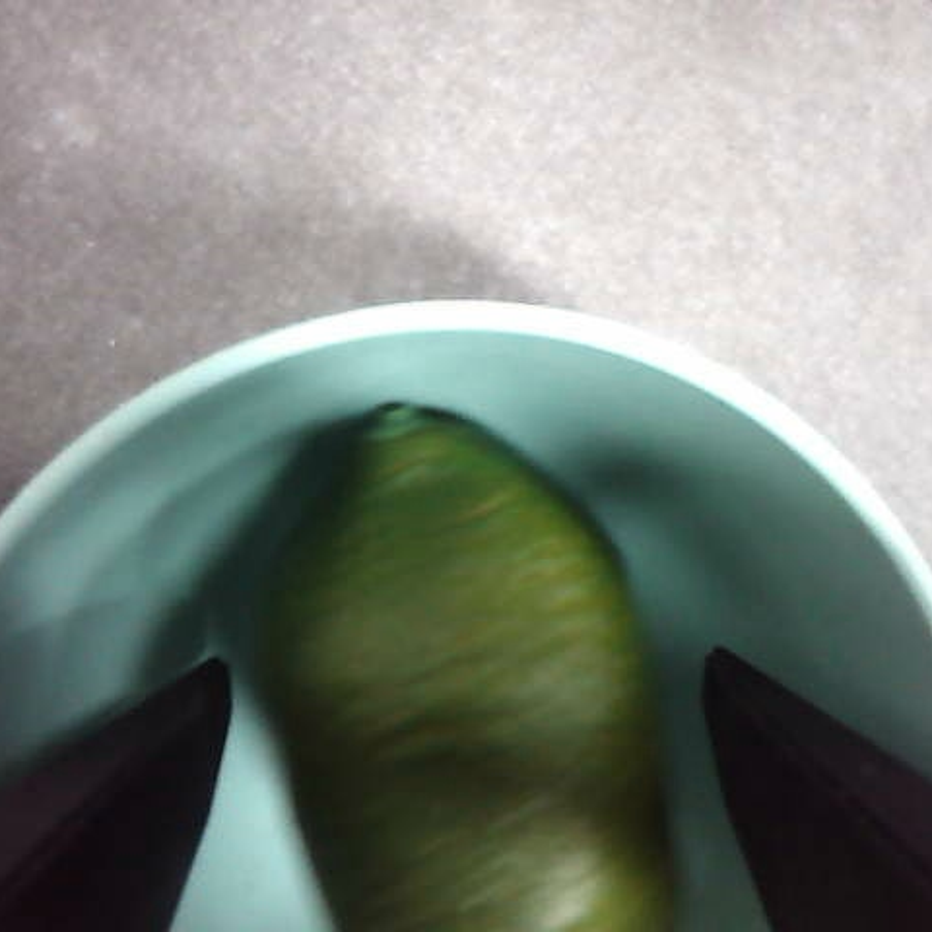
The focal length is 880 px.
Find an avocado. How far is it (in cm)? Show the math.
Pixel: (459, 690)
Edge pixels: (263, 688), (642, 658)
Size in the image = sqrt((642 - 263)^2 + (688 - 658)^2) = 380 px
Real size: about 4.7 cm
Distance from the camera = focal length * real size / size in the image = 880 * 4.7 / 380 = 10.9 cm
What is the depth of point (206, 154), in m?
0.147
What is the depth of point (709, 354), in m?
0.158
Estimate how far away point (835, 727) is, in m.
0.097
